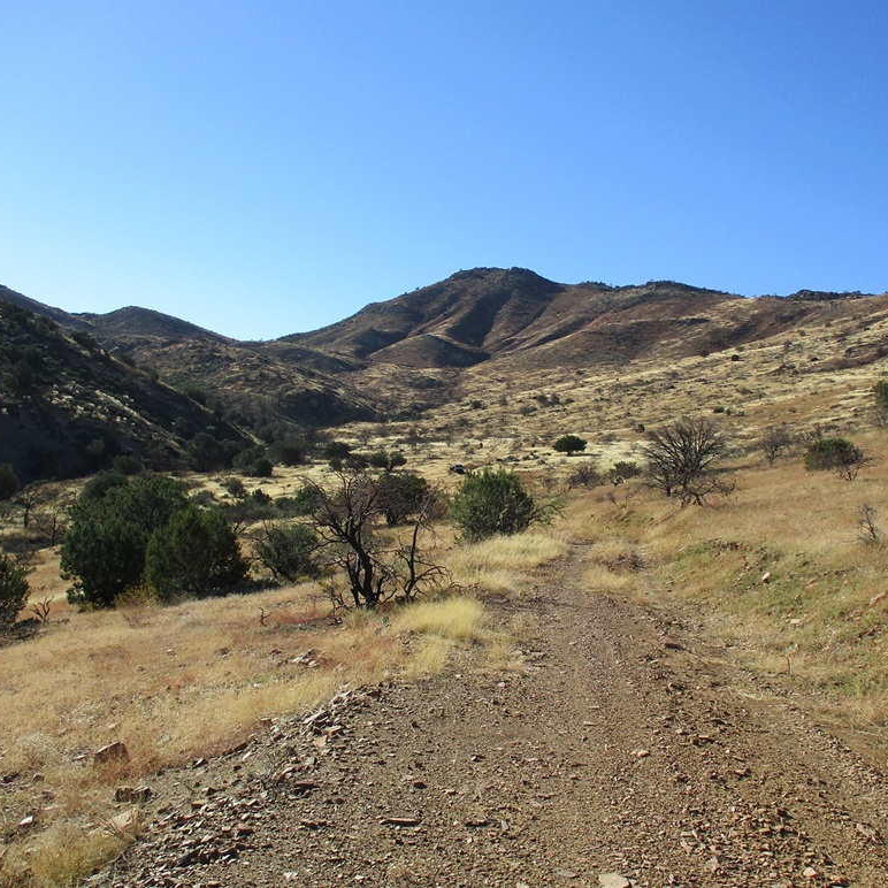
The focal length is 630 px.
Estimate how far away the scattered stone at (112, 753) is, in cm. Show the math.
Edges: (92, 755), (128, 751)
Real size ~ 36.3 cm
Size in pixels = sqrt((128 - 92)**2 + (755 - 751)**2) = 36 px
Depth = focal length * real size / size in pixels = 630 * 36.3 / 36 = 635.2 cm
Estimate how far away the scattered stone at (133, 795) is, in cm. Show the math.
Edges: (114, 795), (152, 795)
Real size ~ 34.5 cm
Size in pixels = 152 - 114 = 38 px
Depth = focal length * real size / size in pixels = 630 * 34.5 / 38 = 572.0 cm
